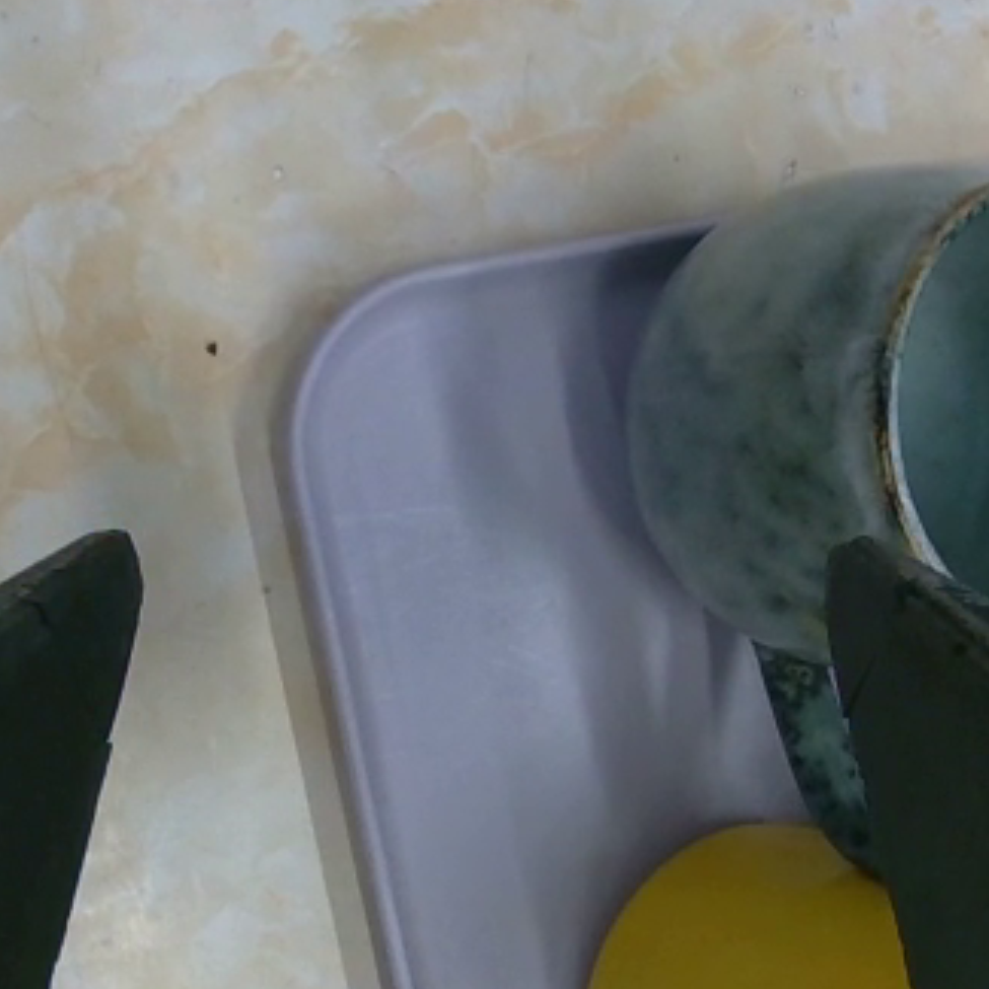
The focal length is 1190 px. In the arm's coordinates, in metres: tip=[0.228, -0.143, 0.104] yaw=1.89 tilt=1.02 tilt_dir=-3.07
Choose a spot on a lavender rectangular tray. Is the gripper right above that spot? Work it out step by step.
Lavender rectangular tray: at (552, 719)
Spot straight below the gripper: (326, 557)
Offset right in the image ≈ 0.050 m
Offset up in the image ≈ -0.034 m
Image right, in the arm's axes = (cos(yaw), sin(yaw)) = (cos(1.89), sin(1.89)) = (-0.314, 0.949)
Image up, in the arm's axes = (-sin(yaw), cos(yaw)) = (-0.949, -0.314)
Move = offset right × image right + offset up × image up = 0.050 × (-0.314, 0.949) + (-0.034) × (-0.949, -0.314) = (0.017, 0.058) m
Goal = tip + move = (0.228, -0.143) + (0.017, 0.058) = (0.245, -0.085) m
Distance to move = √(0.017² + 0.058²) = 0.060 m
Lined up (within 0.02 m)? 0.060 ≥ 0.02, so no
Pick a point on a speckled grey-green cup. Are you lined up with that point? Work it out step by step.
Speckled grey-green cup: at (957, 366)
Spot straight below the gripper: (326, 557)
Offset right in the image ≈ 0.131 m
Offset up in the image ≈ 0.040 m
Image right, in the arm's axes = (cos(yaw), sin(yaw)) = (cos(1.89), sin(1.89)) = (-0.314, 0.949)
Image up, in the arm's axes = (-sin(yaw), cos(yaw)) = (-0.949, -0.314)
Move = offset right × image right + offset up × image up = 0.131 × (-0.314, 0.949) + 0.040 × (-0.949, -0.314) = (-0.079, 0.112) m
Goal = tip + move = (0.228, -0.143) + (-0.079, 0.112) = (0.149, -0.031) m
Distance to move = √((-0.079)² + 0.112²) = 0.137 m
Lined up (within 0.02 m)? 0.137 ≥ 0.02, so no
